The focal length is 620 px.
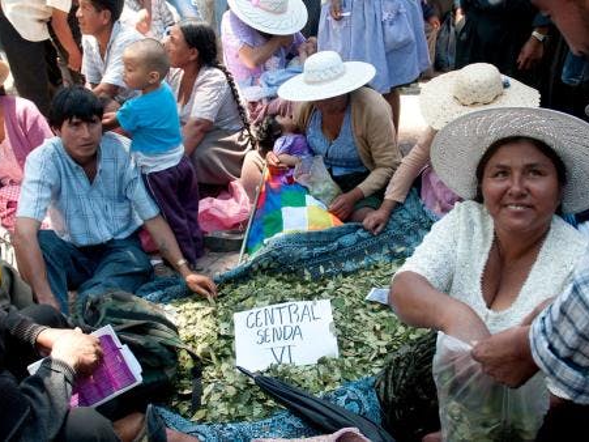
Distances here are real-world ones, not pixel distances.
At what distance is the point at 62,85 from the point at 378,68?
309 centimetres

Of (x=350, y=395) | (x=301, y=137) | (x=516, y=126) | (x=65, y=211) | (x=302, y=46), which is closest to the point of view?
(x=516, y=126)

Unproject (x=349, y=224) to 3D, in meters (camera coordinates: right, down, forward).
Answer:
(0.34, 0.02, 3.89)

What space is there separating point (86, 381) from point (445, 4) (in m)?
6.44

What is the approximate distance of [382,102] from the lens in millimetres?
4065

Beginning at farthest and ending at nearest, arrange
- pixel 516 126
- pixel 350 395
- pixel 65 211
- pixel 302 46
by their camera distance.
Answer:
pixel 302 46 → pixel 65 211 → pixel 350 395 → pixel 516 126

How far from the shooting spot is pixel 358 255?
147 inches

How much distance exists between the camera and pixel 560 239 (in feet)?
6.96

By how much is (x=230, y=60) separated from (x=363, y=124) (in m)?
1.96

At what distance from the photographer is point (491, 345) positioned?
63.8 inches

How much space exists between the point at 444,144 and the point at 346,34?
299cm

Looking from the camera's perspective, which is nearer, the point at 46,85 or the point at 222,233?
the point at 222,233

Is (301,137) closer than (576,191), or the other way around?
(576,191)

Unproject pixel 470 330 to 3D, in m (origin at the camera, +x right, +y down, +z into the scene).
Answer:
(0.54, 0.33, 1.91)

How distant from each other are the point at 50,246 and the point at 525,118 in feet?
9.07

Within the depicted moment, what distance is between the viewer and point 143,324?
287 cm

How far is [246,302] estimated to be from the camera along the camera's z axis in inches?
133

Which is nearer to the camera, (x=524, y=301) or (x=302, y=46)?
(x=524, y=301)

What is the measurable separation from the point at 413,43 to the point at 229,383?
3.32m

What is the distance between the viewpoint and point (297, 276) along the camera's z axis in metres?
3.62

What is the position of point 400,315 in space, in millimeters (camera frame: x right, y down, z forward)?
(379, 339, 2237)

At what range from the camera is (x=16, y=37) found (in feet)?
17.8

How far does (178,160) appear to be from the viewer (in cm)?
416
